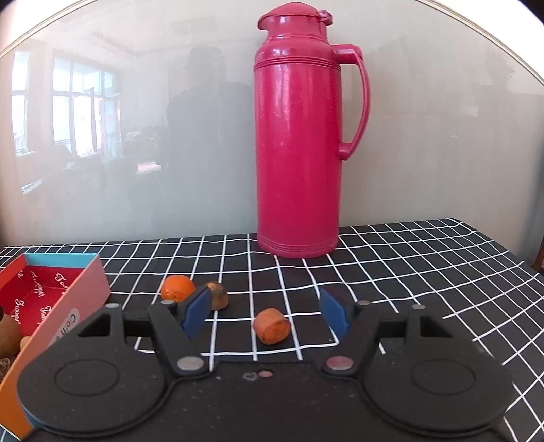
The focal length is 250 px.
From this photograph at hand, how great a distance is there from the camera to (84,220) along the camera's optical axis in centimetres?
44.2

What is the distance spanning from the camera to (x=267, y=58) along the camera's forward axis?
0.924 feet

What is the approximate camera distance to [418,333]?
0.210ft

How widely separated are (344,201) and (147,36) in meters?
0.504

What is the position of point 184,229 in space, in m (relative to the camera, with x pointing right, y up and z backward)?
(-0.161, 0.002, -0.472)

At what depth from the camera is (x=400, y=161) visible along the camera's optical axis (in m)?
0.453

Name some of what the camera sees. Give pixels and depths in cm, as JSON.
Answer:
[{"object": "tall pink thermos jug", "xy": [296, 153], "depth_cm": 32.2}, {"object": "brown fruit", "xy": [218, 295], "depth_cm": 25.9}, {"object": "tangerine", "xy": [177, 288], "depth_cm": 24.5}, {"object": "box", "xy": [85, 289], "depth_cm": 21.9}, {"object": "orange chunk", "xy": [272, 325], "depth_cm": 20.8}]

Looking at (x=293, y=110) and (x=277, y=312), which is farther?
(x=293, y=110)

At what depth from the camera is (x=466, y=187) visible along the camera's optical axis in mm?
485

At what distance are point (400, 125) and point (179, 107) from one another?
42.3 centimetres

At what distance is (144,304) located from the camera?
0.267 meters

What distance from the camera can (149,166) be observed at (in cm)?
42.3

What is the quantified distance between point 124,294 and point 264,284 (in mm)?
182

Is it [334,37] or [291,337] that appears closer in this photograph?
[291,337]

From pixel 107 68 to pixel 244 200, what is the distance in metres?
0.388

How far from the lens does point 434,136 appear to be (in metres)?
0.436

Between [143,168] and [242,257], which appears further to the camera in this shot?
[143,168]

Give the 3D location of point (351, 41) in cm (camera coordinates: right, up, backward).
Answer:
(15.8, 35.5, -35.9)
